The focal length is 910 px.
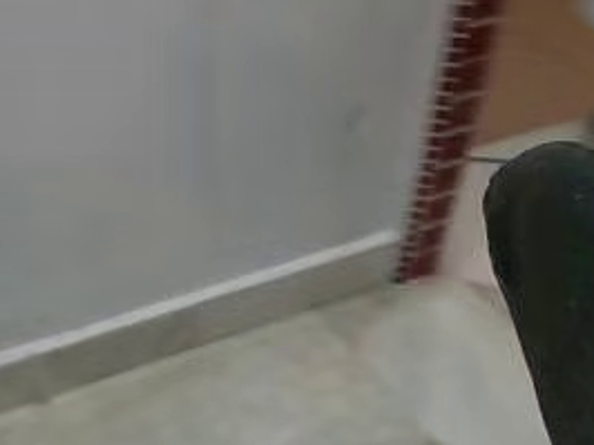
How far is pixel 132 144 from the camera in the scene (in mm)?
902

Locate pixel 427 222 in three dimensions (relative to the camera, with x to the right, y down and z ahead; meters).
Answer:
(0.160, -0.003, 1.215)

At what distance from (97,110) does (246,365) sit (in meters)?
0.42

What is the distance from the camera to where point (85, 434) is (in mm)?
1040

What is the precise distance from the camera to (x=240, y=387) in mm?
1117

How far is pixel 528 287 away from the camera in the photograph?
3.95 inches

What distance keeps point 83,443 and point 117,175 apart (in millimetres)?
321

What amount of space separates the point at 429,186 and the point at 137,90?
17.46 inches

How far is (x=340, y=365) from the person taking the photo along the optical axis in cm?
116.1

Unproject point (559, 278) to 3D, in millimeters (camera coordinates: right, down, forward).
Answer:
(24, 5, 93)

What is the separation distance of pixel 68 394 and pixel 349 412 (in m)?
0.33

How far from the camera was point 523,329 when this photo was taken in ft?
0.34

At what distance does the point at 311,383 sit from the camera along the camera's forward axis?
1.14m

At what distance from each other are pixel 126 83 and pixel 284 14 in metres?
0.17

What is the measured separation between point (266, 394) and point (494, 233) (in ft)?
3.37

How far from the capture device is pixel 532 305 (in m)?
0.10

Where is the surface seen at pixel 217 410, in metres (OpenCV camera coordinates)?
(-0.096, 0.216, 1.089)

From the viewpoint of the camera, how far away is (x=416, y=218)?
119.9 cm
